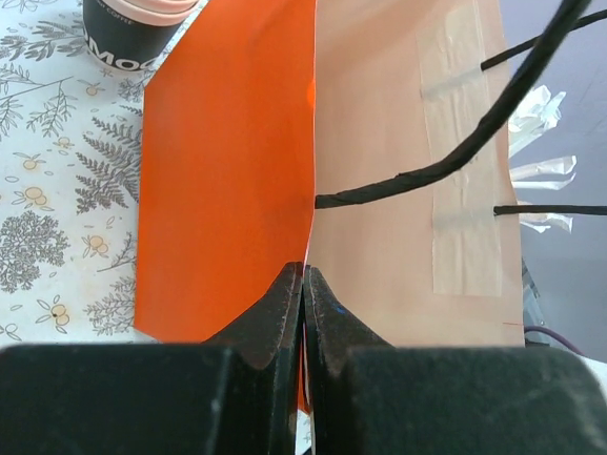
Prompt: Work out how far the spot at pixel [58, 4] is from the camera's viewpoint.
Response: 37.2 cm.

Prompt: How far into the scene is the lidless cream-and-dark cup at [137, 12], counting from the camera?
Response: I'd say 29.9 cm.

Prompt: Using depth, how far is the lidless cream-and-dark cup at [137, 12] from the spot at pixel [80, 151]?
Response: Approximately 12.9 cm.

